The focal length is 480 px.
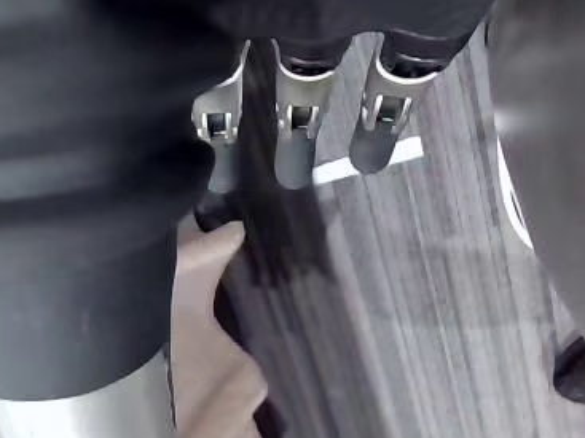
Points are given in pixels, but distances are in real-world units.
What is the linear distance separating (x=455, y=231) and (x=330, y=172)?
17.4 cm

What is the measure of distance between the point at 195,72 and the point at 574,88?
0.091 m

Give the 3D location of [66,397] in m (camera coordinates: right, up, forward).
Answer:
(-0.031, -0.024, 0.059)

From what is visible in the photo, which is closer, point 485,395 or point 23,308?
point 23,308

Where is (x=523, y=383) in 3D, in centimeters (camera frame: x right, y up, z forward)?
(31.3, -22.5, 67.3)

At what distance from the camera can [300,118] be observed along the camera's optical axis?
16.0cm

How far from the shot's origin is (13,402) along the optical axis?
2.34 inches

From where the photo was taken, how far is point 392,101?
5.31 inches

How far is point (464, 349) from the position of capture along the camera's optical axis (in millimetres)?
686

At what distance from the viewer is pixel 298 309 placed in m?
0.738

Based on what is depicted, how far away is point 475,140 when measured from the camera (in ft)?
1.997

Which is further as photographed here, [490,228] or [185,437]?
[490,228]

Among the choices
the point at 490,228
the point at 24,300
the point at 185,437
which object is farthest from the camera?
the point at 490,228

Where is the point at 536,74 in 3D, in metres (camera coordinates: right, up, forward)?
(0.056, 0.033, 0.127)

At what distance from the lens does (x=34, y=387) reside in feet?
0.192

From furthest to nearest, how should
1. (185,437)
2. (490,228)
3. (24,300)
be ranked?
(490,228)
(185,437)
(24,300)

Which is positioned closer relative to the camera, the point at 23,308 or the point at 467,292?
the point at 23,308

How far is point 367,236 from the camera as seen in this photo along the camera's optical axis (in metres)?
0.679

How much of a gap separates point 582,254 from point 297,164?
0.093m

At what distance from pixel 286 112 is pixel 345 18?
0.262 feet

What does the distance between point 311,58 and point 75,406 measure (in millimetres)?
104

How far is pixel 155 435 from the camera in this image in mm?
68

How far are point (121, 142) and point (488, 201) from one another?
62.2 cm
